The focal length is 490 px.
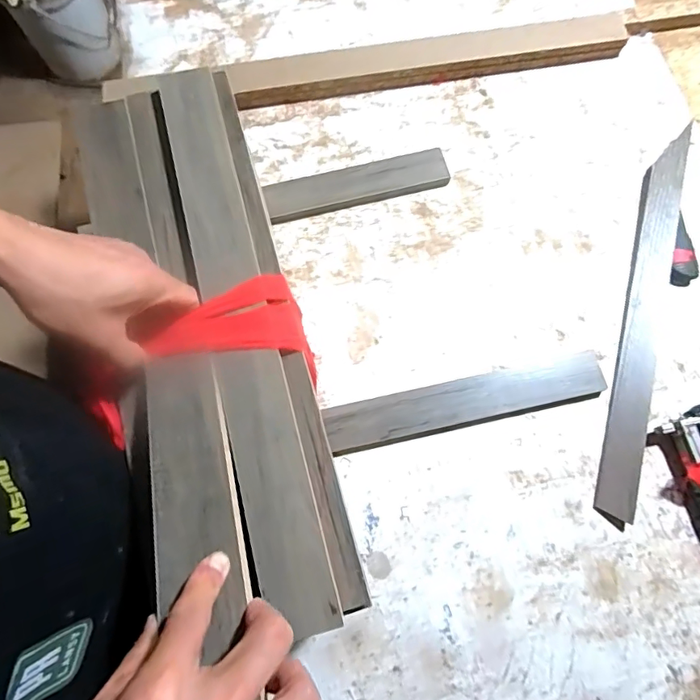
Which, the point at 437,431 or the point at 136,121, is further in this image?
the point at 437,431

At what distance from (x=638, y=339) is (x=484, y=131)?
35.4cm

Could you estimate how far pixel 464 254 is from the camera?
0.651 meters

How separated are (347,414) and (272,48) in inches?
22.74

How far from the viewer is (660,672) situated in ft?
1.671

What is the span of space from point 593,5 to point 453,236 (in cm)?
46.8

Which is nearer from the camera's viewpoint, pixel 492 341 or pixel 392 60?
pixel 492 341

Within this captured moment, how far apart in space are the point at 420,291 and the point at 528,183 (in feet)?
0.743

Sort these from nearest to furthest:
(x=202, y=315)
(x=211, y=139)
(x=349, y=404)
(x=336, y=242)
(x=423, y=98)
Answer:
1. (x=202, y=315)
2. (x=211, y=139)
3. (x=349, y=404)
4. (x=336, y=242)
5. (x=423, y=98)

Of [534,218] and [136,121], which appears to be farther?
[534,218]

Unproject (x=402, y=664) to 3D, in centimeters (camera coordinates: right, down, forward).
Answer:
(5.4, 32.4, 51.0)

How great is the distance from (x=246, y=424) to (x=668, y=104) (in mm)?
761

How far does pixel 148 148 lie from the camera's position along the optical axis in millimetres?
458

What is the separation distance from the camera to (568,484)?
1.846 feet

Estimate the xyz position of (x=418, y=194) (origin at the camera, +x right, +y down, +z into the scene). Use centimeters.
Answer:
(9.4, -21.4, 67.4)

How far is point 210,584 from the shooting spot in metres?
0.273

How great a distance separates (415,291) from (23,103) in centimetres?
177.7

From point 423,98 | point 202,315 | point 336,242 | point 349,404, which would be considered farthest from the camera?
point 423,98

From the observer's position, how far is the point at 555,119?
71.0 cm

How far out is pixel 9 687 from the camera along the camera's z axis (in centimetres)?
25.0

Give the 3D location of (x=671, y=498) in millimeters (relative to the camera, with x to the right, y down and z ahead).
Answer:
(363, 168, 558)

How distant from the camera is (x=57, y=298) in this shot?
0.302 metres

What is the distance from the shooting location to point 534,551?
542mm
